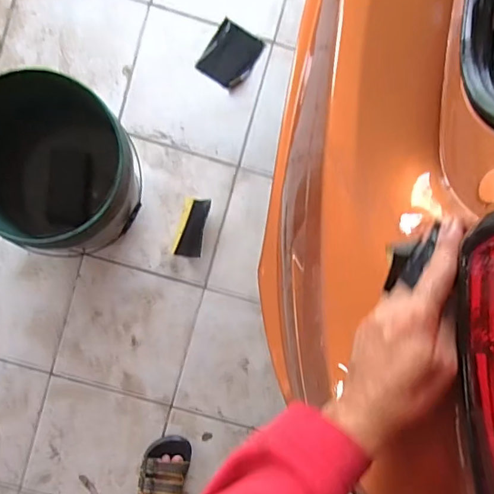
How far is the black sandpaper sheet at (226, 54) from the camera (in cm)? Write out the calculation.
Edges: (246, 30), (214, 82)
Physical size ≈ 14.2 cm
Apparent size = √((246 − 214)² + (82 − 30)²) = 61 px
Focal length ≈ 480 px
Distance = focal length × physical size / apparent size = 480 × 14.2 / 61 = 111.7 cm
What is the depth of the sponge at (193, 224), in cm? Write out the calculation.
Edges: (197, 199), (185, 257)
Physical size ≈ 14.3 cm
Apparent size = √((197 − 185)² + (257 − 199)²) = 59 px
Distance = focal length × physical size / apparent size = 480 × 14.3 / 59 = 116.3 cm
